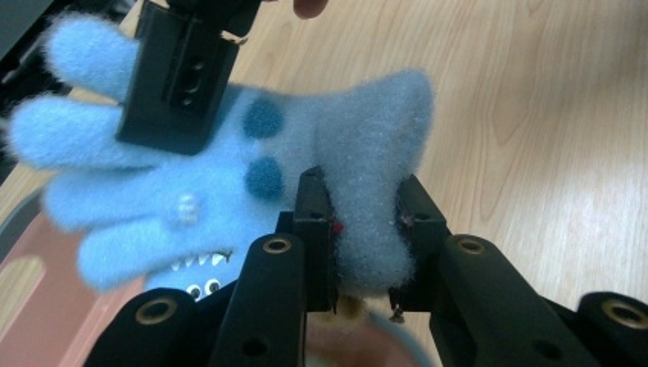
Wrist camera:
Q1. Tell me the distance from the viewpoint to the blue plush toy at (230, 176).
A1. 11 cm

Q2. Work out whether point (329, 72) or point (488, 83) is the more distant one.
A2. point (329, 72)

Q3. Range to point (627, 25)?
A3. 24 cm

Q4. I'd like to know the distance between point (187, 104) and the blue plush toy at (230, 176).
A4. 3 cm

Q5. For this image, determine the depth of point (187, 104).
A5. 10 cm

